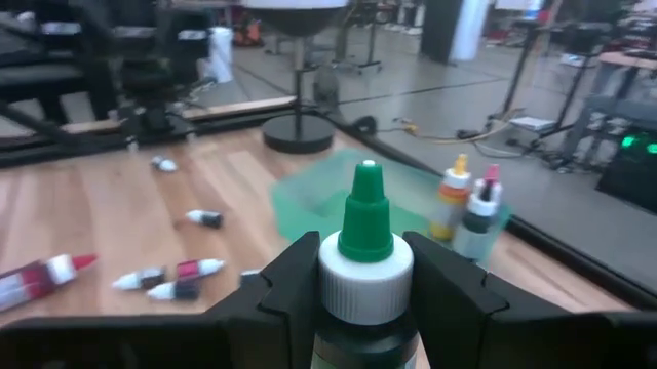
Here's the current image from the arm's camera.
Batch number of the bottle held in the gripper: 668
### Could you estimate how far the spot at pixel (x=228, y=122) is from the camera?
0.736 metres

### How much distance separates the camera from the green-capped food coloring bottle near (x=365, y=241)?
0.088 metres

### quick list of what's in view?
gripper, small bottles, green tray-like item, table, stand with round base

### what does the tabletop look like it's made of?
It looks like it's made of wood.

### Say how far the spot at pixel (x=199, y=130) is from the green-capped food coloring bottle near (x=365, y=241).
0.683 metres

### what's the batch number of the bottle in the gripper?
batch 668

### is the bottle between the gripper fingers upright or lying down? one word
Upright

